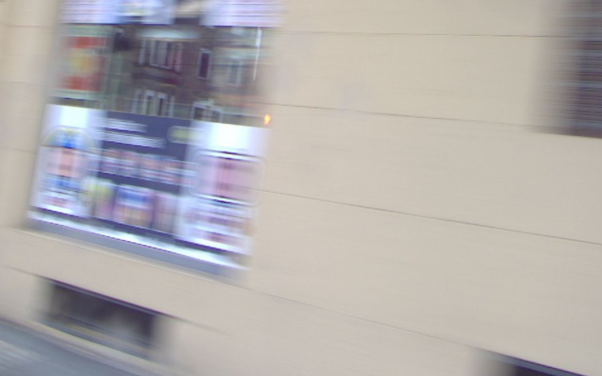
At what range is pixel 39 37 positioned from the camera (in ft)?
16.7

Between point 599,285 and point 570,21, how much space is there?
1.32 meters

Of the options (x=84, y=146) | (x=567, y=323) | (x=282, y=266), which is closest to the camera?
(x=567, y=323)

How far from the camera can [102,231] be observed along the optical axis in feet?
16.1

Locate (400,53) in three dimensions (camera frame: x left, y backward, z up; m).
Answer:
(-0.57, -3.88, 0.76)

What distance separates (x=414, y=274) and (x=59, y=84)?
130 inches

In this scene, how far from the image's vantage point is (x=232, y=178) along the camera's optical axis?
4503 millimetres

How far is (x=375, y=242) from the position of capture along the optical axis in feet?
12.5

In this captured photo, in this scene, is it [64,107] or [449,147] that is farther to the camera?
[64,107]

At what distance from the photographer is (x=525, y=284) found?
350 centimetres

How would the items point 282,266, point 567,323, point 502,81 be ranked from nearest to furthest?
point 567,323
point 502,81
point 282,266

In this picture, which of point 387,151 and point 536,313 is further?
point 387,151

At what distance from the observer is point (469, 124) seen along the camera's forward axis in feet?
12.1

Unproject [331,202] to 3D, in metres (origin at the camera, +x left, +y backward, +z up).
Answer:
(-0.17, -3.96, -0.08)

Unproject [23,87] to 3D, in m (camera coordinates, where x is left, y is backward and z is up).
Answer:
(2.29, -5.12, 0.80)

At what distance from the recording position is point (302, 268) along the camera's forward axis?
3.99 meters

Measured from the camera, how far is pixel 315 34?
4088mm

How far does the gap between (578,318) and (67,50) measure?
13.7 feet

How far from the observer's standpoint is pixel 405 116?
151 inches

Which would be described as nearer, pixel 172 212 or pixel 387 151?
pixel 387 151

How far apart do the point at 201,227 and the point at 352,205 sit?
118 cm

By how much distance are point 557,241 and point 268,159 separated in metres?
1.70

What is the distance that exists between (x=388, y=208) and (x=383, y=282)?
0.40m
